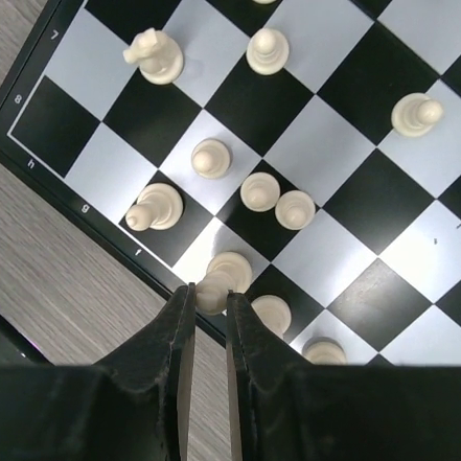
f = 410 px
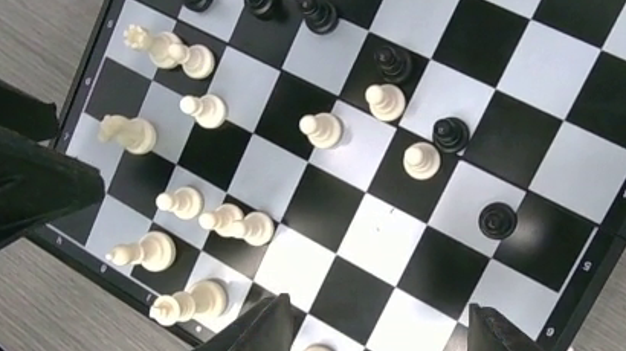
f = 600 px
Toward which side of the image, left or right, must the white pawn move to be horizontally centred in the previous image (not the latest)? right
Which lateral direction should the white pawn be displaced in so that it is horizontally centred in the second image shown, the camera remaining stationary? right
